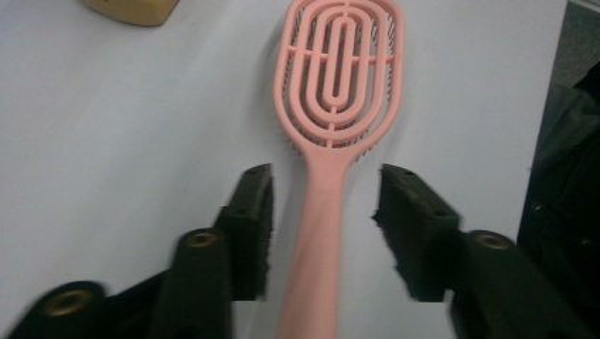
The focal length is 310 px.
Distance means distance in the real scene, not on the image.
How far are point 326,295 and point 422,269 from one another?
0.277ft

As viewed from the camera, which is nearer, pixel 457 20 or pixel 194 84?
pixel 194 84

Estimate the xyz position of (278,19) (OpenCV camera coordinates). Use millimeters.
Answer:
(-16, -113, 229)

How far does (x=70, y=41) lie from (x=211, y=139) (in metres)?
0.126

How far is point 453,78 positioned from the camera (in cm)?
22.4

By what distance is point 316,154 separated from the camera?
0.579ft

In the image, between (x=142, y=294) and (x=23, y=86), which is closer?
(x=142, y=294)

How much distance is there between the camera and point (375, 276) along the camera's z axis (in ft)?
0.607

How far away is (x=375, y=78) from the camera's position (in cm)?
18.2

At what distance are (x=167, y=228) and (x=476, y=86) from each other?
233 mm

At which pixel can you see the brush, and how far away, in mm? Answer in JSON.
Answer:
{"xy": [338, 91], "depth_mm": 182}

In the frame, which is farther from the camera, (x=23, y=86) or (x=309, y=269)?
(x=23, y=86)

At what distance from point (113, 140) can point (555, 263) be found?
37.5cm

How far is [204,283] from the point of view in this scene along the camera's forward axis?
0.187ft

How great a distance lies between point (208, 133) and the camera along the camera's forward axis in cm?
20.2

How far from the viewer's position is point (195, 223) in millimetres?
187

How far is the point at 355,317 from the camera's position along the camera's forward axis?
0.585ft

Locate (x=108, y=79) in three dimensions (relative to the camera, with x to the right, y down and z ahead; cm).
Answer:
(-13.1, -6.2, 20.9)
